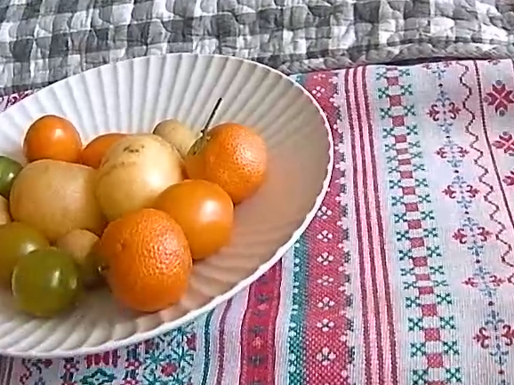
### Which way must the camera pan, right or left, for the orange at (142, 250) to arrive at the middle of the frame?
Left.

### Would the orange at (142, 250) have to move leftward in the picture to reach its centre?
No.

